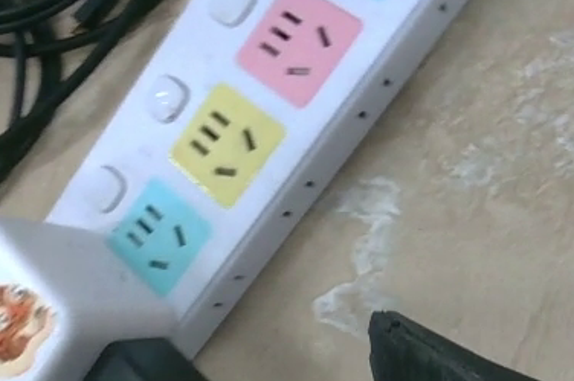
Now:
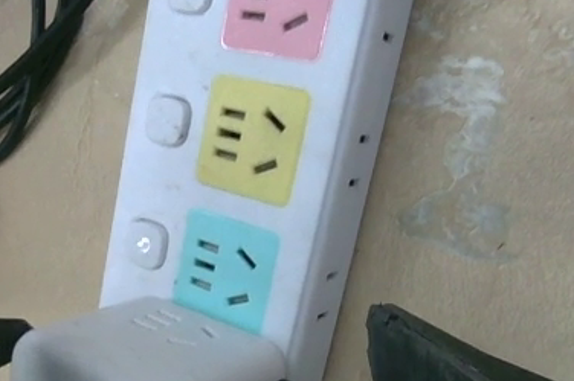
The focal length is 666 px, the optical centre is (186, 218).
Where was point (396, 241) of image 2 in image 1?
[309, 323]
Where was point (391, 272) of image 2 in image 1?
[303, 349]
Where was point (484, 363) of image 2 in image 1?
on the gripper
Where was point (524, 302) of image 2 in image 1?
hidden
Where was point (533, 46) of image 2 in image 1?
[422, 172]
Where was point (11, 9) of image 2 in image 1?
out of view
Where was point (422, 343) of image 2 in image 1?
on the gripper
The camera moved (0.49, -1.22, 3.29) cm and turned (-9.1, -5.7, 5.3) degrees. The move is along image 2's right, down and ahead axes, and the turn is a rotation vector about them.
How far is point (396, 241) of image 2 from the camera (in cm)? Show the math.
In image 1: (309, 323)
Lens distortion: small
With the camera's turn undone = (309, 323) rotated by (9.1, 5.7, -5.3) degrees = (382, 203)
Disparity in y = 203 - 241 = -38 px
Pixels from centre = 203 - 218 = -15 px
Depth = (focal length * move down - pixels from centre * move ahead) / disparity = (666 * (-1.22) - (-15) * 3.29) / (-38) = (-812.52 - (-49.35)) / (-38) = -763.17 / (-38) = 20.1 cm
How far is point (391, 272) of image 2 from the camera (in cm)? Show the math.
In image 1: (303, 349)
Lens distortion: small
With the camera's turn undone = (303, 349) rotated by (9.1, 5.7, -5.3) degrees = (377, 229)
Disparity in y = 229 - 272 = -43 px
Pixels from centre = 229 - 218 = 11 px
Depth = (focal length * move down - pixels from centre * move ahead) / disparity = (666 * (-1.22) - 11 * 3.29) / (-43) = (-812.52 - 36.19) / (-43) = -848.71 / (-43) = 19.7 cm
